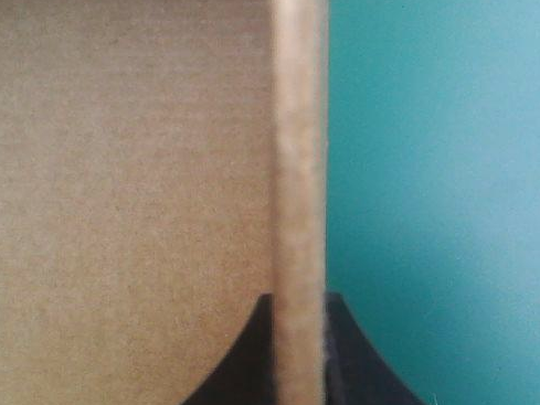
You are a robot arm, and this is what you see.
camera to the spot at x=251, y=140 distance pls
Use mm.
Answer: Relative to the camera, the spot at x=251, y=140 sits at a depth of 154 mm.
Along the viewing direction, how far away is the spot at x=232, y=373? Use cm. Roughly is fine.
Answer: The range from the camera to the spot at x=232, y=373 is 9 cm.
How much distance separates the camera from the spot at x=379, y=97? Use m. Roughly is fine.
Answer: The camera sees the spot at x=379, y=97 at a depth of 0.35 m.
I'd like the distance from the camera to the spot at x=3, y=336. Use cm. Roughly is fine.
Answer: From the lens, the spot at x=3, y=336 is about 17 cm away.
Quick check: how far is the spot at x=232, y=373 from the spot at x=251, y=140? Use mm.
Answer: The actual distance between the spot at x=232, y=373 and the spot at x=251, y=140 is close to 81 mm.
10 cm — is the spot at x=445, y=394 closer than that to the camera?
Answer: nope
